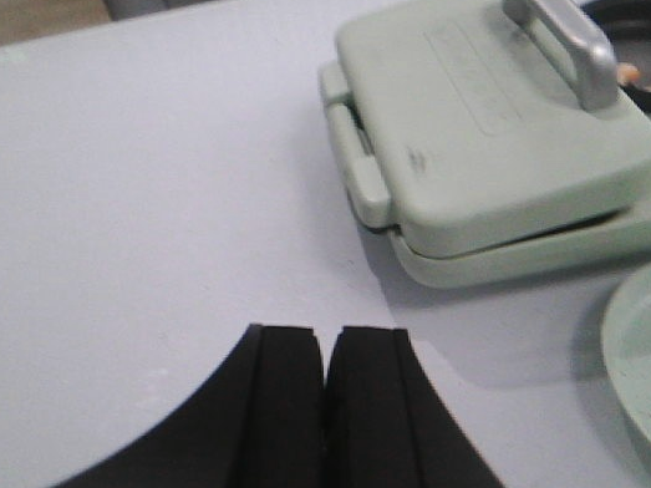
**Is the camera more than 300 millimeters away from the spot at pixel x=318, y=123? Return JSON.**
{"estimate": true}

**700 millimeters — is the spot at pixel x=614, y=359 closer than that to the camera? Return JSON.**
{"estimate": true}

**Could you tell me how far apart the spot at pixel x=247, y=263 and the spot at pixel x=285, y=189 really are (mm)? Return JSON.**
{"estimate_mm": 91}

